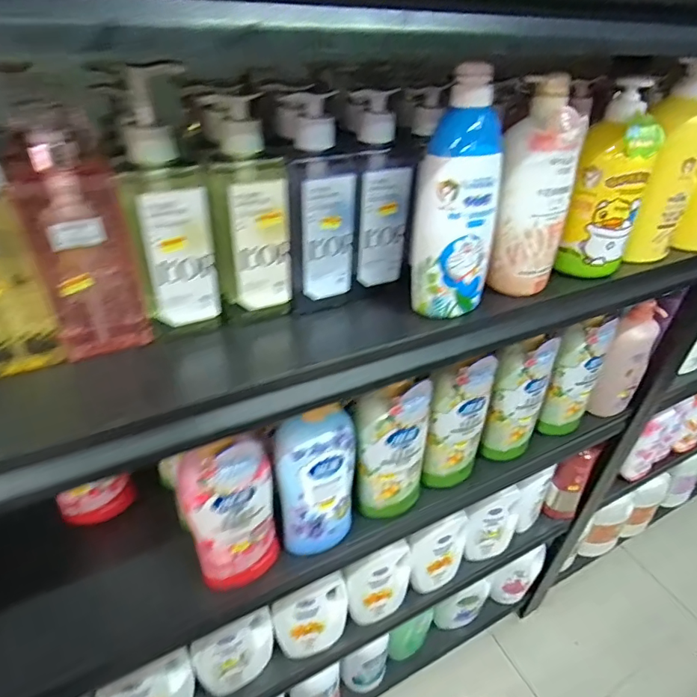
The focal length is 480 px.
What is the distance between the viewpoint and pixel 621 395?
2.885 ft

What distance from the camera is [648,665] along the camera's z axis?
53.94 inches

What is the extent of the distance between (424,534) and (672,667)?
108.1cm

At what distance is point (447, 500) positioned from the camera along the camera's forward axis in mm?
849

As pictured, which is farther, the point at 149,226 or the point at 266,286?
the point at 266,286

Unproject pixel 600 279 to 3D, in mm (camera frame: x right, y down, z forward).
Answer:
(338, -93, 638)

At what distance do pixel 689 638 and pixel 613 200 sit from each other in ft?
4.973

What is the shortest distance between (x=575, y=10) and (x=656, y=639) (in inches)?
66.20

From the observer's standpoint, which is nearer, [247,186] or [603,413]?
[247,186]

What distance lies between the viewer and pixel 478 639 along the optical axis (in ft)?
4.504

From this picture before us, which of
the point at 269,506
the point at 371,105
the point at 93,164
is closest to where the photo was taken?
the point at 93,164

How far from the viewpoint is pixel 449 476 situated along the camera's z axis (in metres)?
0.743

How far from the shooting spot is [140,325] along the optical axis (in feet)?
1.540

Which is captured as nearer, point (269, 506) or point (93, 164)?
point (93, 164)

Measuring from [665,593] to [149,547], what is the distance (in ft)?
5.246

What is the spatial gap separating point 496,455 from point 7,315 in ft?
2.308

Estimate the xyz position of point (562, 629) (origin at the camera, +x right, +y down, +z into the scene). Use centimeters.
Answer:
(63.4, 83.4, 141.4)

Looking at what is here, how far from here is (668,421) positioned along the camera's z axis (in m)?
1.163

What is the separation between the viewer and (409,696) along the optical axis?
1.326 meters

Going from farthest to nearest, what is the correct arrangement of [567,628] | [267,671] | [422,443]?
[567,628], [267,671], [422,443]

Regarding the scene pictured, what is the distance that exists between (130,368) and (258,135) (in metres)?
0.267

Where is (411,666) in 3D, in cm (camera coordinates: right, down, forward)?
(15.9, 80.2, 120.0)

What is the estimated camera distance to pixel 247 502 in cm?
55.4
